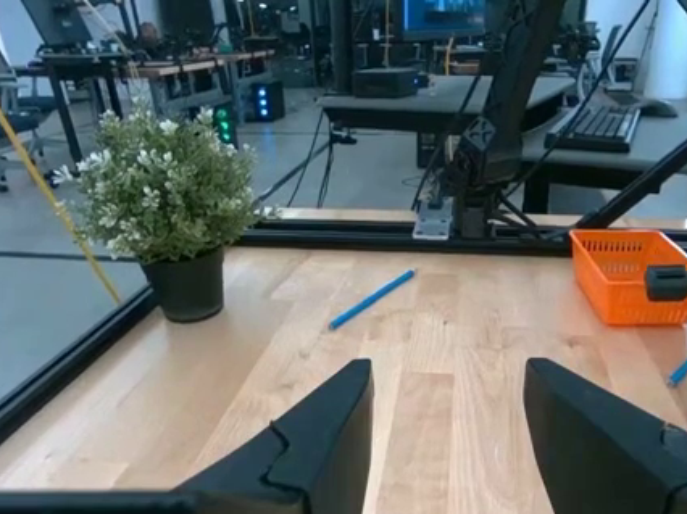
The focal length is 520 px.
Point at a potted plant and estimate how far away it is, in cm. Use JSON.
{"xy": [166, 210], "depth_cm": 46.8}
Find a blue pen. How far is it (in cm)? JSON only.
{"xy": [403, 279], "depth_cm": 65.6}
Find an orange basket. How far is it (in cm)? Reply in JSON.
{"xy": [615, 252], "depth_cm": 65.1}
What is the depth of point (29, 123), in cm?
387.3
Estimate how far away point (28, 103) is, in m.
3.883
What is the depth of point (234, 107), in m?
4.811
